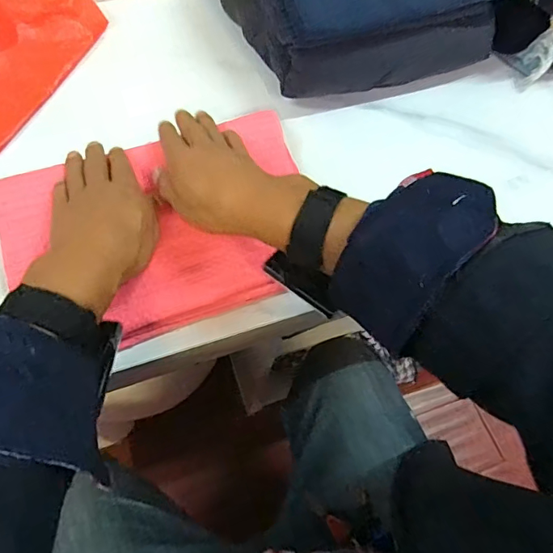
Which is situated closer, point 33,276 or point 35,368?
point 35,368

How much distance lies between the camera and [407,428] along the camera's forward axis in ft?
2.062

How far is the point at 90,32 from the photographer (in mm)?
550

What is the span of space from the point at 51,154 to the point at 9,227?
11.6cm

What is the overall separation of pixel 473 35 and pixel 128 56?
0.419 metres

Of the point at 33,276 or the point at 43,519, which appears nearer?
the point at 43,519

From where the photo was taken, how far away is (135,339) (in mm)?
407

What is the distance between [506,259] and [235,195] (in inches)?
7.42

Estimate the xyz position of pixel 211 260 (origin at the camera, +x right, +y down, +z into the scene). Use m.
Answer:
(-0.060, -0.015, 0.429)

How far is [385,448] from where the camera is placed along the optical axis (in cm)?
60.0

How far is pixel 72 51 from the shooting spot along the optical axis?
0.539 meters

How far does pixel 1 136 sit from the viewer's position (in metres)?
0.487

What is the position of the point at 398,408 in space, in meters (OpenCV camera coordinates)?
(0.161, 0.171, 0.652)

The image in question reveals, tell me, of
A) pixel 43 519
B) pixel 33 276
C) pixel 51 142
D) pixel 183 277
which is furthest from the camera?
pixel 51 142

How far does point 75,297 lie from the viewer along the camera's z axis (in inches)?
11.96

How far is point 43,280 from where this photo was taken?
303 mm

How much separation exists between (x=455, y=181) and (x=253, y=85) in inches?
13.49

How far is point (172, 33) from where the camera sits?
1.875ft

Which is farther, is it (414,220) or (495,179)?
(495,179)

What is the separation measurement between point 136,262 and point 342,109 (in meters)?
0.326

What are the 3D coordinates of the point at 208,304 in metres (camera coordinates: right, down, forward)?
(-0.060, 0.023, 0.414)

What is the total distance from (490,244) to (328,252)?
0.103 metres

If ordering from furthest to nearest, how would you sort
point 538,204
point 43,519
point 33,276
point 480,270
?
1. point 538,204
2. point 33,276
3. point 480,270
4. point 43,519
